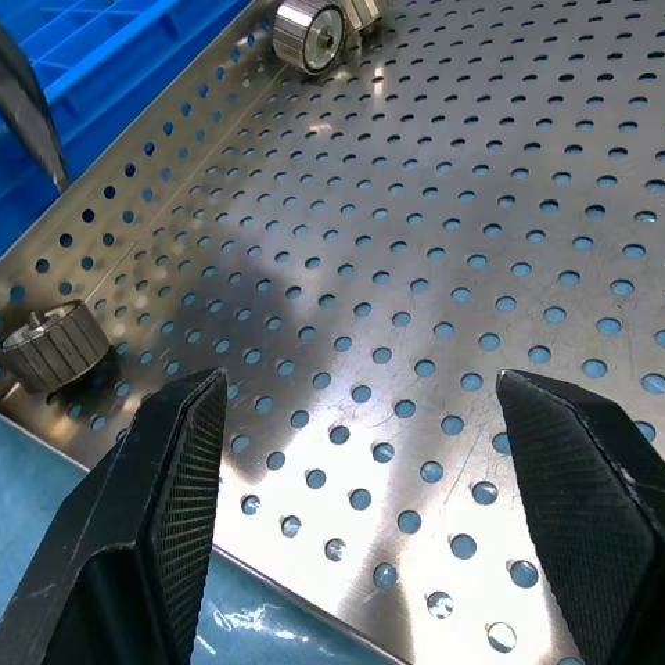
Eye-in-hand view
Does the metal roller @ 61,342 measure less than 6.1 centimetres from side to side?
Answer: yes
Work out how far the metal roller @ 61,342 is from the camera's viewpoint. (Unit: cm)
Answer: 19.8 centimetres
